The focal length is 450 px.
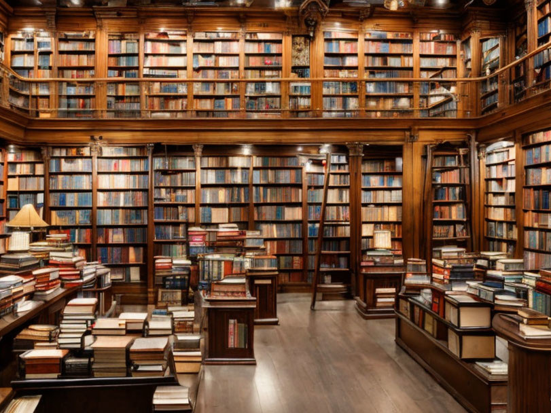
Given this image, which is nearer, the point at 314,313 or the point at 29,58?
the point at 314,313

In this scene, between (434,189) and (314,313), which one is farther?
(434,189)

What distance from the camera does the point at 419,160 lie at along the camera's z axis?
6.99 metres

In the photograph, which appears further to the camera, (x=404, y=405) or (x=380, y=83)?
(x=380, y=83)

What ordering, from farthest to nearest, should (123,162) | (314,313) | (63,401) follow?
(123,162), (314,313), (63,401)

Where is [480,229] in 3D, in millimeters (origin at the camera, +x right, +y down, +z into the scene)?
(3143, 350, 7023)

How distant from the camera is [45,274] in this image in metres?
3.40

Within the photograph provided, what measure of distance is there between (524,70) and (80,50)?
6901 millimetres

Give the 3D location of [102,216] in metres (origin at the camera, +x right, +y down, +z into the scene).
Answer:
(-2.74, 0.16, 7.09)

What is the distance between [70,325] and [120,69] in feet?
20.3

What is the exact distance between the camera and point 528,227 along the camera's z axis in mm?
6129

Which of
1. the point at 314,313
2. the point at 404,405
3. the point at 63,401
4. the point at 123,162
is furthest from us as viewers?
the point at 123,162

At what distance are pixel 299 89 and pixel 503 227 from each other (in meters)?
3.80

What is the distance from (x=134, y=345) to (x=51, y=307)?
6.12 ft

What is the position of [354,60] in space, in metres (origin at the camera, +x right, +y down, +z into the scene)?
(1.37, -2.51, 7.82)

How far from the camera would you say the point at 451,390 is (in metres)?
3.38

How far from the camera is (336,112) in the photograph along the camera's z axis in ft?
24.3

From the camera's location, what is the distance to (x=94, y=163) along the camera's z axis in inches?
274

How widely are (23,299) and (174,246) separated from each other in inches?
161

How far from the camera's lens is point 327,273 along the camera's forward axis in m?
7.45

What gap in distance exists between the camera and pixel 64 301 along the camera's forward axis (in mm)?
3777

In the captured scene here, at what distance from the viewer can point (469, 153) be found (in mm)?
6885

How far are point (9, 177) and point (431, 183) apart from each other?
21.1 feet
